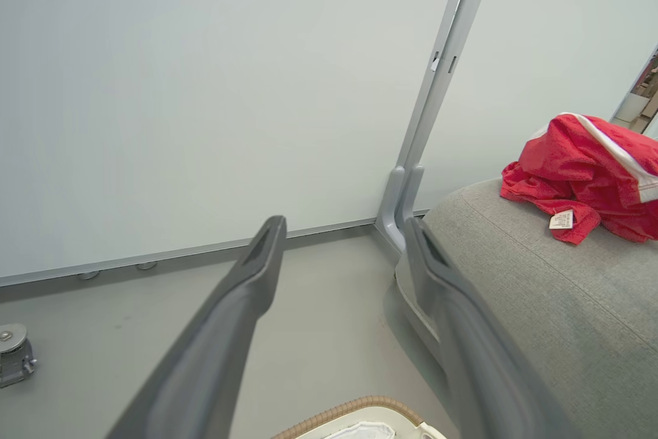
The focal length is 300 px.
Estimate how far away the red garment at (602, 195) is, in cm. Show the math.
Physical size ≈ 13.4 cm
Edge pixels: (589, 232), (627, 129)
Size in the image = √((627 - 589)² + (232 - 129)²) = 110 px
Distance = focal length × physical size / size in the image = 300 × 13.4 / 110 = 36.5 cm
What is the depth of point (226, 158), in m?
0.538
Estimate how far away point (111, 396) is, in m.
0.439
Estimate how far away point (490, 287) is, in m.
0.408
